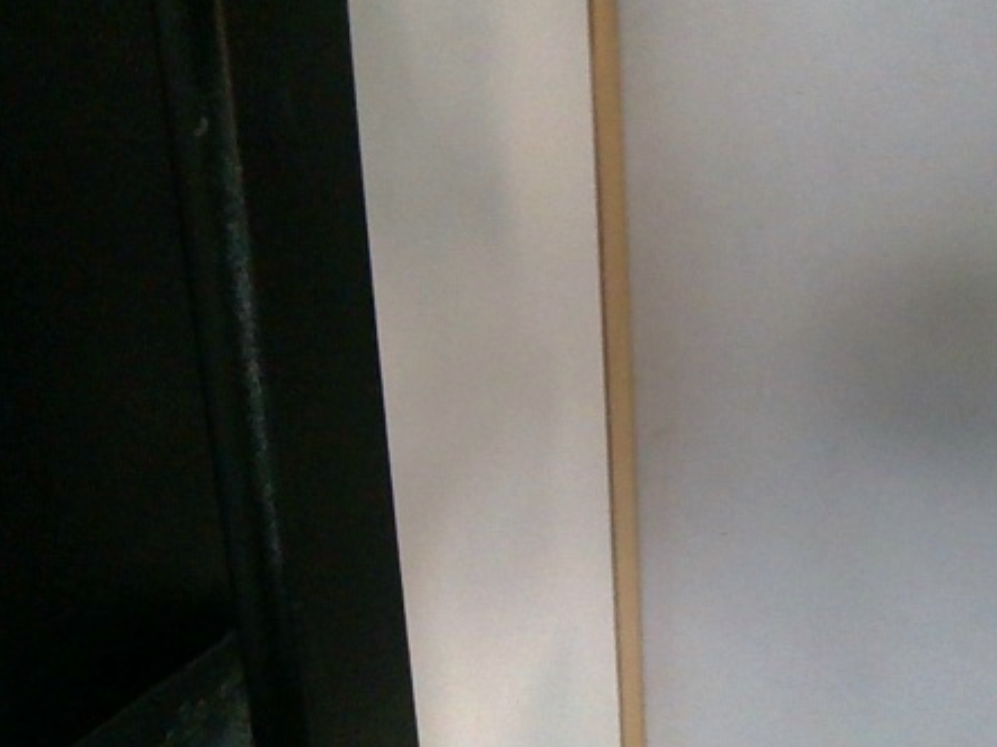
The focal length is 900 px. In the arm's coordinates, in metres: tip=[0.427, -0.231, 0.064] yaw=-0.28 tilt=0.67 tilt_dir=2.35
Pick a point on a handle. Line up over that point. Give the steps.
Handle: at (314, 484)
Spot straight below the gripper: (945, 465)
Offset right in the image ≈ -0.018 m
Offset up in the image ≈ 0.022 m (measured parallel to the ground, though from here the point appears below the landing spot)
Image right, in the arm's axes = (cos(yaw), sin(yaw)) = (cos(-0.28), sin(-0.28)) = (0.961, -0.276)
Image up, in the arm's axes = (-sin(yaw), cos(yaw)) = (0.276, 0.961)
Move = offset right · image right + offset up · image up = -0.018 · (0.961, -0.276) + 0.022 · (0.276, 0.961) = (-0.011, 0.026) m
Target = tip + move = (0.427, -0.231) + (-0.011, 0.026) = (0.416, -0.205) m
Length of the move = √((-0.011)² + 0.026²) = 0.028 m
Lined up before the move (within 0.02 m)? 0.028 ≥ 0.02, so no
